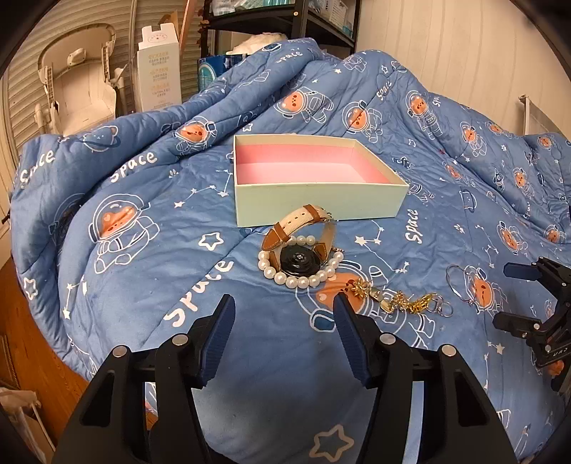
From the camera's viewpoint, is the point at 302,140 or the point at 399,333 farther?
the point at 302,140

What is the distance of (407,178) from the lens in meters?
0.347

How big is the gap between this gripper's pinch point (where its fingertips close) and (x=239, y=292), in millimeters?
44

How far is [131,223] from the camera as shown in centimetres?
18.5

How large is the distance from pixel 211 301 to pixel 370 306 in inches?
4.89

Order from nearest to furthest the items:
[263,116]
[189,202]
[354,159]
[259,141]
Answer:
[189,202], [259,141], [354,159], [263,116]

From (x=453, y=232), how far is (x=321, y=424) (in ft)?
0.975

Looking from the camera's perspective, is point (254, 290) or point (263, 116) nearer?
point (254, 290)

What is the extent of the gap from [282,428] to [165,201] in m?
0.243

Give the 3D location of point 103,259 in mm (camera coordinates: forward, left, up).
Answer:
(152, 170, -18)

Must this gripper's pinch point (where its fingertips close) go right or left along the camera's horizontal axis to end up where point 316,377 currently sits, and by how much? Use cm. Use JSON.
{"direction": "right", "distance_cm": 2.0}

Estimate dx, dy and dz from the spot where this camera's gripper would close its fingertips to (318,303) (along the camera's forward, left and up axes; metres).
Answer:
(0.029, -0.026, -0.013)

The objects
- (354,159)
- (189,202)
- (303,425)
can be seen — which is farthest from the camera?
(354,159)

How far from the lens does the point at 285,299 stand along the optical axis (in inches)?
6.29

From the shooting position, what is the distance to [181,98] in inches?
17.91

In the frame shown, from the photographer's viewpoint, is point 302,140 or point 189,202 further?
point 302,140

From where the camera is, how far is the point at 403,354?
6.2 cm

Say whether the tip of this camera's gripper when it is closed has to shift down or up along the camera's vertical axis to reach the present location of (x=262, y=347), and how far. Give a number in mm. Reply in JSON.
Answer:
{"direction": "down", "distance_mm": 34}

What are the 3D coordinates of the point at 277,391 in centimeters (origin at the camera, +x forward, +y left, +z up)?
(10.7, 0.4, -8.9)

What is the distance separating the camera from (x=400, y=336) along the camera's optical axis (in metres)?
0.140

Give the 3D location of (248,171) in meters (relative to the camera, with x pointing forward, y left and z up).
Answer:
(0.300, 0.053, 0.099)

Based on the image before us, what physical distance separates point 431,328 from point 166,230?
0.844ft

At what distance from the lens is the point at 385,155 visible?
41.3cm

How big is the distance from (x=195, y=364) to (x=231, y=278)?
0.105 metres

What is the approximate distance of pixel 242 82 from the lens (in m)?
0.381

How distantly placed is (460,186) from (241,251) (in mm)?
460

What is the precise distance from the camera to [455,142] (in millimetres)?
403
